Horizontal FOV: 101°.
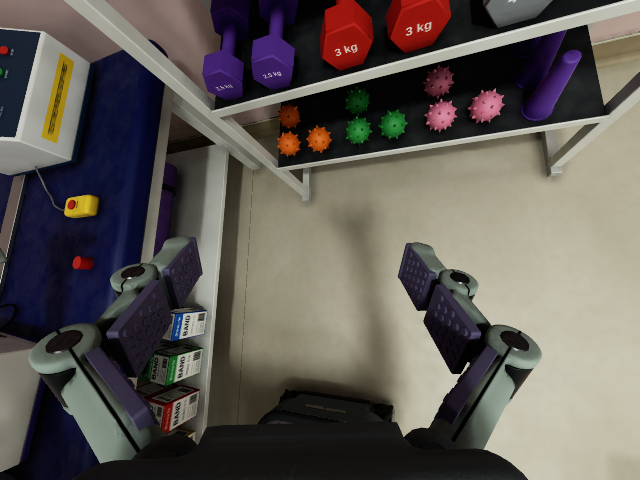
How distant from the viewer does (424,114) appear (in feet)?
2.42

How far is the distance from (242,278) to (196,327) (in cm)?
32.0

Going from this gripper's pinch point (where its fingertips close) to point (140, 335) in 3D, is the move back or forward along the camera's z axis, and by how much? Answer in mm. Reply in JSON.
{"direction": "back", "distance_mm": 52}

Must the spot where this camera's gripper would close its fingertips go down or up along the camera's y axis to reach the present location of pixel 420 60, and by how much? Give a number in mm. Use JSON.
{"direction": "up", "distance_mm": 316}

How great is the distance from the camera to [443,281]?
0.11 m

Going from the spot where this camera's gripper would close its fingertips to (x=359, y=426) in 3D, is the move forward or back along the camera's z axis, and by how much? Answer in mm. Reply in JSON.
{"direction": "back", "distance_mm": 89}

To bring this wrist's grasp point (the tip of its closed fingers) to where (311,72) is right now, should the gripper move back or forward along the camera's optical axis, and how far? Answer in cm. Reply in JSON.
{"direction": "forward", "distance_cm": 38.2}

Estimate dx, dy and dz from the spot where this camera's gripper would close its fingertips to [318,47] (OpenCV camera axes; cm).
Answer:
(0.6, -39.6, 38.7)

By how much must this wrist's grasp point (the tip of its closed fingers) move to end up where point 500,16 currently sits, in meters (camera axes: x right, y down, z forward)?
(0.279, -0.344, 0.253)

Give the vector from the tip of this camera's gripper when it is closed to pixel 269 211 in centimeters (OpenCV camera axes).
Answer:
(-22.5, -14.1, 107.3)

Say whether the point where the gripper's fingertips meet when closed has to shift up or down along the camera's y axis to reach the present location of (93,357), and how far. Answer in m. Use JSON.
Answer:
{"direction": "down", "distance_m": 0.023}

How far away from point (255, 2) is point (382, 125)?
0.41 meters

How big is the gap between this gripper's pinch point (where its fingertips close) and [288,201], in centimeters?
107.2

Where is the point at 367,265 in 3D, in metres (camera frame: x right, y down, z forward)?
(0.184, 0.099, 1.016)

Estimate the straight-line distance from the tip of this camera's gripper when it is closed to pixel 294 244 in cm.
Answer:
100.5

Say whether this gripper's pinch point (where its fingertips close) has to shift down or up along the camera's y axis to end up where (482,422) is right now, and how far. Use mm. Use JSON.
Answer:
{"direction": "down", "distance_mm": 38}

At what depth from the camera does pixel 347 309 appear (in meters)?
1.01

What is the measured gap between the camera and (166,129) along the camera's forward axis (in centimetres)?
77.8

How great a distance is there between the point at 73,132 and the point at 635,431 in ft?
5.56

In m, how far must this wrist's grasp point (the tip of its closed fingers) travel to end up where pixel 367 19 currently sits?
0.49
